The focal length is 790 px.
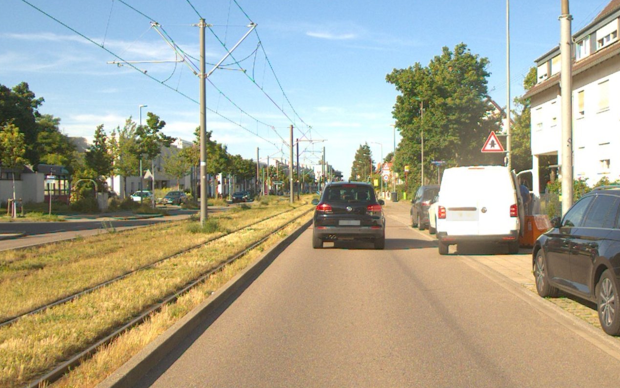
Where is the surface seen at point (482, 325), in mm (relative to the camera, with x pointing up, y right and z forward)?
(-1383, 1900, 8586)

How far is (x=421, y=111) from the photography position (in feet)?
222

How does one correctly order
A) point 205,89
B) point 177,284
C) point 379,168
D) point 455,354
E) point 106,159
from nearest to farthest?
point 455,354, point 177,284, point 205,89, point 106,159, point 379,168

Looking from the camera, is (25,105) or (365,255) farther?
(25,105)

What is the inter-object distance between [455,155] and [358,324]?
60.4m

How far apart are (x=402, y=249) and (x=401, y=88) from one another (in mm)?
50096

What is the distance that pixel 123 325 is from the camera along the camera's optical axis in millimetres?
9332

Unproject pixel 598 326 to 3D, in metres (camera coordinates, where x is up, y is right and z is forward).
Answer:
(-1.37, 3.12, 8.39)

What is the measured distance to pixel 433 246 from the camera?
20.5m

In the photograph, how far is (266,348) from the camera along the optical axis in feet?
24.8

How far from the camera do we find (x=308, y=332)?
8.35 metres

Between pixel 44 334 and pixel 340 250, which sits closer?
pixel 44 334

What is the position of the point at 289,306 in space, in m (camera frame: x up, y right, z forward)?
(-1.37, -0.27, 10.13)

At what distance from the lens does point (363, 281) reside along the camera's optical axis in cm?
1280

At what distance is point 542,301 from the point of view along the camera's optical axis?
411 inches

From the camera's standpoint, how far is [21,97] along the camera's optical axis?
55.8 metres

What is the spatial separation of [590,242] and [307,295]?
4.15 metres

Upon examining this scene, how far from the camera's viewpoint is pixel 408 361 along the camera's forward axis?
22.6ft

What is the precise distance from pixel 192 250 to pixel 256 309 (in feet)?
33.4

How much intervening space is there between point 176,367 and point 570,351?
3.59 m

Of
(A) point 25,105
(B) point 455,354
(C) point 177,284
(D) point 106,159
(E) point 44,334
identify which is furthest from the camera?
(D) point 106,159

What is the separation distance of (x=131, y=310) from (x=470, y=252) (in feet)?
32.1

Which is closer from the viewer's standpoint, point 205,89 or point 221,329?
point 221,329
